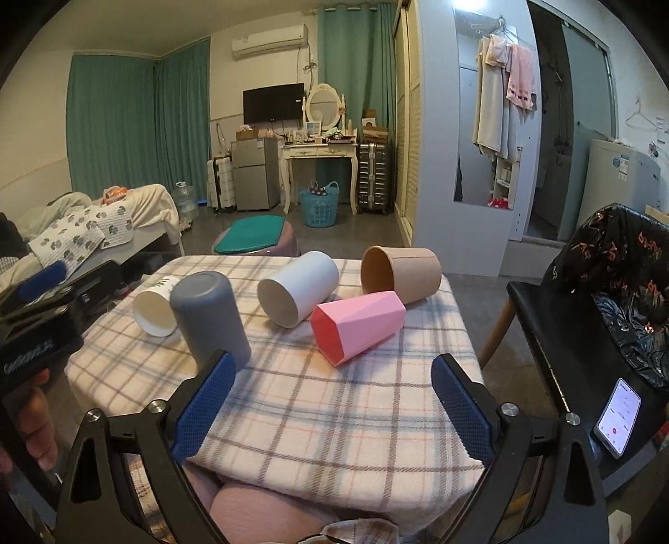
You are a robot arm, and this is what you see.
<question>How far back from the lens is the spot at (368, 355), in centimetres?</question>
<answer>Roughly 27.9 cm from the viewpoint.</answer>
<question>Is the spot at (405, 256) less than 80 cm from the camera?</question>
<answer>Yep</answer>
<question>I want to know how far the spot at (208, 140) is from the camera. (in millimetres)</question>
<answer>2727 mm from the camera.</answer>
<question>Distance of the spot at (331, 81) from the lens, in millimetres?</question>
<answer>Its depth is about 2164 mm.</answer>
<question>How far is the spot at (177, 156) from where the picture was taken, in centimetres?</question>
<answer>It's 286.7 cm away.</answer>
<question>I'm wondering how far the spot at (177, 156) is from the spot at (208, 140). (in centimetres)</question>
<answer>Roughly 61.3 cm in a straight line.</answer>
